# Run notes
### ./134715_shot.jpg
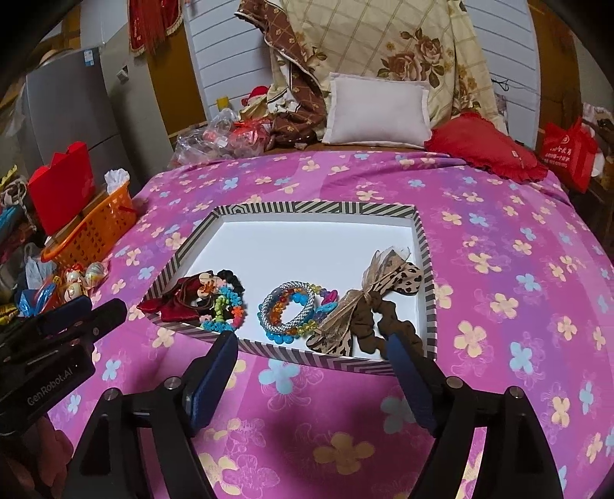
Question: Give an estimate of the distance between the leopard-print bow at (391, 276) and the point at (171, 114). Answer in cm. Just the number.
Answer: 151.2

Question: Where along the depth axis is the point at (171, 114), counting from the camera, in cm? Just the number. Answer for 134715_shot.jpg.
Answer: 100.0

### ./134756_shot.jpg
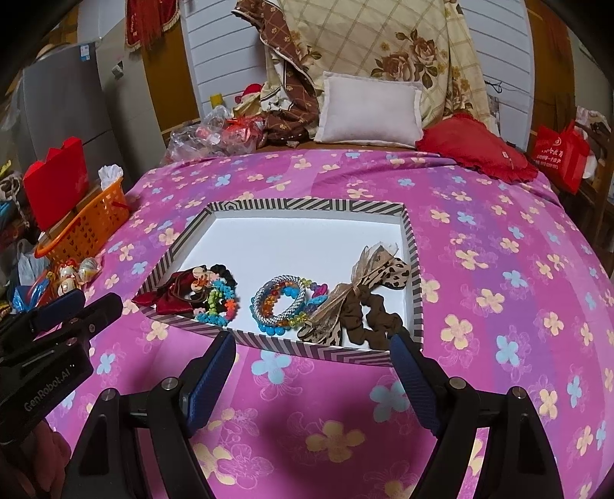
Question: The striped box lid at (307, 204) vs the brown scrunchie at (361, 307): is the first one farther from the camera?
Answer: Yes.

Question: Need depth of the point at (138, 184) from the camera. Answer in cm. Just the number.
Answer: 61.3

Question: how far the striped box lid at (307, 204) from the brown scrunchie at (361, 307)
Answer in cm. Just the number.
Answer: 19.4

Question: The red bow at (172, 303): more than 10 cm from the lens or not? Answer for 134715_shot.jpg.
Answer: Yes.

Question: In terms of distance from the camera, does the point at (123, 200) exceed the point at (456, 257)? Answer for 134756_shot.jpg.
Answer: Yes.

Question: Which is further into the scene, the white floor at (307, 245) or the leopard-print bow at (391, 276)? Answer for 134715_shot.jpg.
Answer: white floor

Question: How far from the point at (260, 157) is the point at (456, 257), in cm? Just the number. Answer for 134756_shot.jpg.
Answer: 60.3

